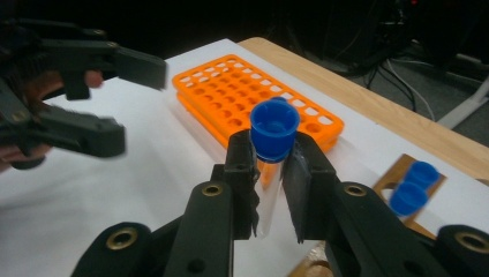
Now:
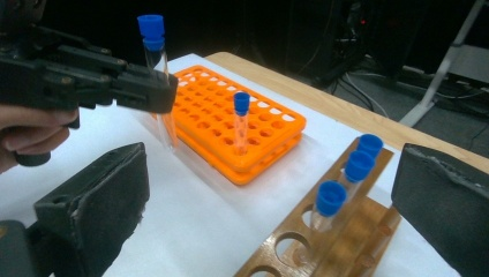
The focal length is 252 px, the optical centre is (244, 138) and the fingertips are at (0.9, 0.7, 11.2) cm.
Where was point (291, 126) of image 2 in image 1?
[328, 130]
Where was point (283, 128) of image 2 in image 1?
[319, 132]
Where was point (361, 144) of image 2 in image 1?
[412, 174]
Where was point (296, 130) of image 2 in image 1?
[333, 135]
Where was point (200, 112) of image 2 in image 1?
[232, 107]
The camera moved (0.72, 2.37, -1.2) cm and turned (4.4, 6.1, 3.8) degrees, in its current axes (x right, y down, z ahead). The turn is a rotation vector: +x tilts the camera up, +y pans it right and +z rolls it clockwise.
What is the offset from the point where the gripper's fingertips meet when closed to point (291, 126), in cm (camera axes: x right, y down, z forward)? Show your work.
In image 1: (328, 130)
Lens distortion: small
With the camera's turn undone = (328, 130) rotated by (-4.4, -6.1, -3.8) degrees = (299, 145)
Parallax in y = 145 − 126 = 19 px
Pixels from centre = 145 − 138 = 7 px
Depth = (focal length × move down − pixels from centre × move ahead) / parallax = (252 × 2.37 − 7 × (-1.2)) / 19 = (597.24 − (-8.4)) / 19 = 605.64 / 19 = 31.9 cm
Right of the camera = (x − centre x) × depth / focal length = (291 − 244) × 31.9 / 252 = 5.9 cm
Down from the camera = (y − centre y) × depth / focal length = (126 − 138) × 31.9 / 252 = -1.5 cm
Offset = (right, down, depth) − fingertips = (5.9, -1.5, 31.9) − (0.9, 0.7, 11.2) = (5.0, -2.2, 20.7) cm
Between the fingers? no
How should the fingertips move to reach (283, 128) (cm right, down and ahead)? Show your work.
In image 1: (319, 132)
Lens distortion: small
With the camera's turn undone = (319, 132) rotated by (-4.4, -6.1, -3.8) degrees = (291, 147)
Parallax in y = 147 − 128 = 19 px
Pixels from centre = 147 − 138 = 9 px
Depth = (focal length × move down − pixels from centre × move ahead) / parallax = (252 × 2.37 − 9 × (-1.2)) / 19 = (597.24 − (-10.8)) / 19 = 608.04 / 19 = 32.0 cm
Right of the camera = (x − centre x) × depth / focal length = (283 − 244) × 32.0 / 252 = 5.0 cm
Down from the camera = (y − centre y) × depth / focal length = (128 − 138) × 32.0 / 252 = -1.3 cm
Offset = (right, down, depth) − fingertips = (5.0, -1.3, 32.0) − (0.9, 0.7, 11.2) = (4.1, -2.0, 20.8) cm
Between the fingers? no
